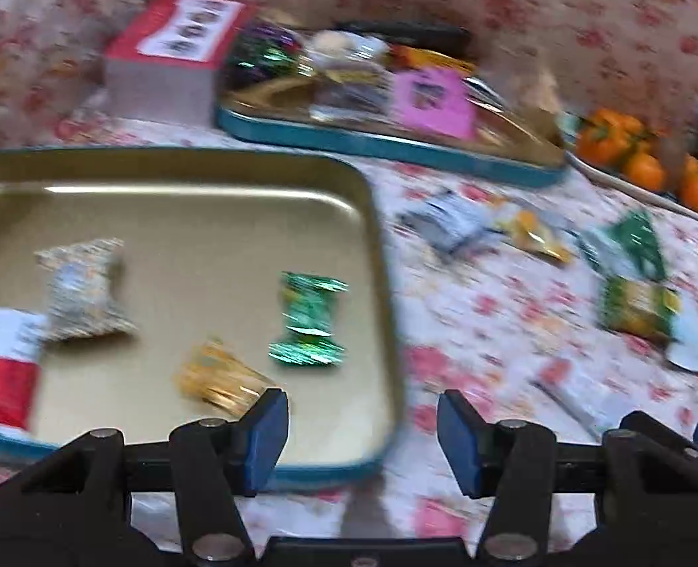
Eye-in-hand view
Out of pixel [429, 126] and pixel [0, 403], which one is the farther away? pixel [429, 126]
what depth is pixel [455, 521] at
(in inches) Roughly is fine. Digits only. 8
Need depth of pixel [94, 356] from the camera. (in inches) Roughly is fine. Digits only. 9
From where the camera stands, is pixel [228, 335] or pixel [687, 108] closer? pixel [228, 335]
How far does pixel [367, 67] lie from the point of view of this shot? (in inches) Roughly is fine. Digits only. 15
